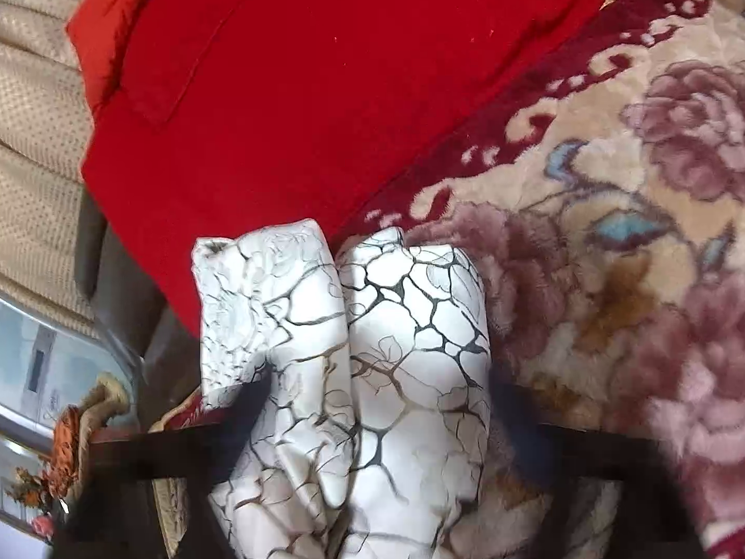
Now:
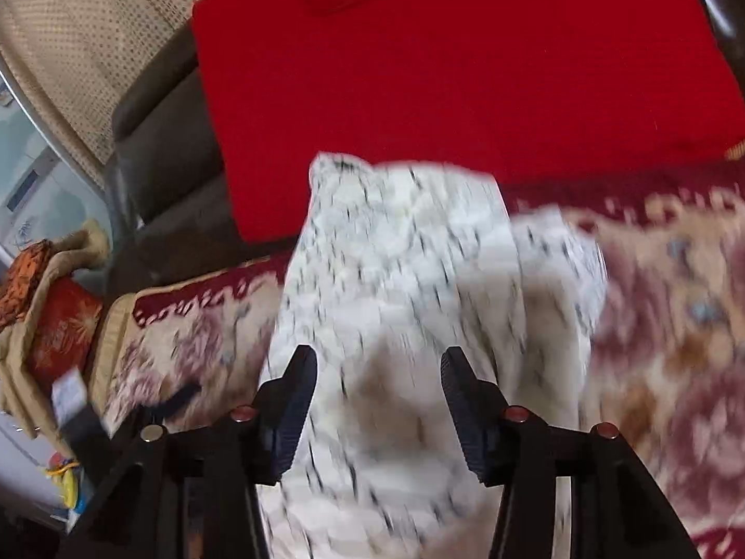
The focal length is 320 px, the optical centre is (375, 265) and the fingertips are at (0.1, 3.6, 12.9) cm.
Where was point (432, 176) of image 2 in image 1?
[252, 244]
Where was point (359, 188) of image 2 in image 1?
[214, 277]
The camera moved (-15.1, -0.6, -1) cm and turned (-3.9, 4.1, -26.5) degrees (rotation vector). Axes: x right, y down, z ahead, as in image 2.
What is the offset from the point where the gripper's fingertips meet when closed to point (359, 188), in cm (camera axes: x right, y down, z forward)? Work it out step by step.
In image 1: (214, 277)
Lens distortion: too large to triangulate
Depth ≈ 27.9 cm
Right of the camera ≈ -1.4 cm
Down from the camera ≈ -6.9 cm
From the fingertips = (right, down, depth) - fingertips = (-1.4, -6.9, 27.9) - (0.1, 3.6, 12.9) = (-1.5, -10.5, 15.0) cm
Would the fingertips close on that exact spot? no
